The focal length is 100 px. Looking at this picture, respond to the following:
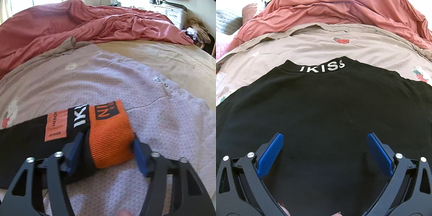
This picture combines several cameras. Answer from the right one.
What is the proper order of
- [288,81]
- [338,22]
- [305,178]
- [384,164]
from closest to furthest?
[384,164] → [305,178] → [288,81] → [338,22]

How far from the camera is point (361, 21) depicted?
0.365 m

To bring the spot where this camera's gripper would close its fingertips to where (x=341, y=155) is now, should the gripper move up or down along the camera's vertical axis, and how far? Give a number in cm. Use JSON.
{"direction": "down", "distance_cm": 2.2}

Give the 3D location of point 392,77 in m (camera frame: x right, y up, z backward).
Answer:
(0.148, 0.066, -0.177)

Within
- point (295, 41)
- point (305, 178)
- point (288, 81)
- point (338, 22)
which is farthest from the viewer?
point (338, 22)

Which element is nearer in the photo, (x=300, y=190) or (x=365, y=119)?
(x=300, y=190)

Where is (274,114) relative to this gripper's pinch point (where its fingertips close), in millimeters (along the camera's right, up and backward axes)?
(-72, 23, -5)

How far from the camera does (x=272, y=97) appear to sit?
153 mm

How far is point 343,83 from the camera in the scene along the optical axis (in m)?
0.168

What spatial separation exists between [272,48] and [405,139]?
42.6 centimetres

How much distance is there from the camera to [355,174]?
92 millimetres

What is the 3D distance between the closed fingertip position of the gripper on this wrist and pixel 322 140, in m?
0.015

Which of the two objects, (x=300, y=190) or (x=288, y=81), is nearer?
(x=300, y=190)

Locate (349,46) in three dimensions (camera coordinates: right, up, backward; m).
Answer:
(0.073, 0.178, -0.254)

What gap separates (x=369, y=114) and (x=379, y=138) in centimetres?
3.8

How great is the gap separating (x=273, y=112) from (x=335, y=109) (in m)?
0.091

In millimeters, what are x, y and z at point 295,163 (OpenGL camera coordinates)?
(-32, -63, -101)

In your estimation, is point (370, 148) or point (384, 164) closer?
point (384, 164)

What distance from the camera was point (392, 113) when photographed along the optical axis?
13.2 centimetres

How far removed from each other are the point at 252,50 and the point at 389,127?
1.626 feet

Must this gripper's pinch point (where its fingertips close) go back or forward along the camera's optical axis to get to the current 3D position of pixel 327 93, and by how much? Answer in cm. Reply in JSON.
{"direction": "forward", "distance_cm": 2.4}

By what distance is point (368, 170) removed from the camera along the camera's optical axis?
0.305 ft

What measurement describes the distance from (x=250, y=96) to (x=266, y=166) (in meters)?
0.140

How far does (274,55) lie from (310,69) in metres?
0.158

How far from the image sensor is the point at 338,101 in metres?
0.148

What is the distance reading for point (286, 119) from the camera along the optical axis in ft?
0.436

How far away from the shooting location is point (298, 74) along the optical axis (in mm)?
177
